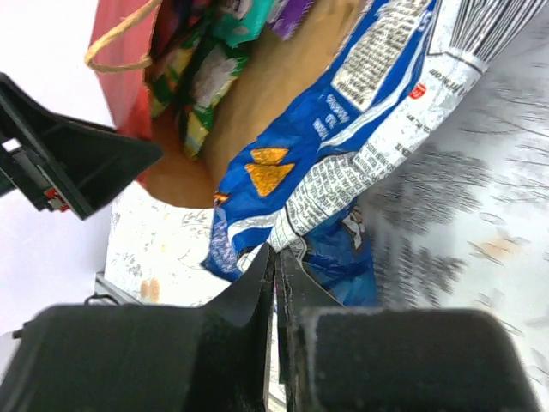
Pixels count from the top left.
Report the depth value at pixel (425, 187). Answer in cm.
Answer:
~21.3 cm
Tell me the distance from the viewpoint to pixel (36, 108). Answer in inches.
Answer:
~8.0 in
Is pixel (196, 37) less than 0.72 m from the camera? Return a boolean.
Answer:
true
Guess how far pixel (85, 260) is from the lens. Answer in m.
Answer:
~0.712 m
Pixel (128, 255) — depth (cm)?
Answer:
~59.3 cm
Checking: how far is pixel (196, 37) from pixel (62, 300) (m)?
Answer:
~0.614 m
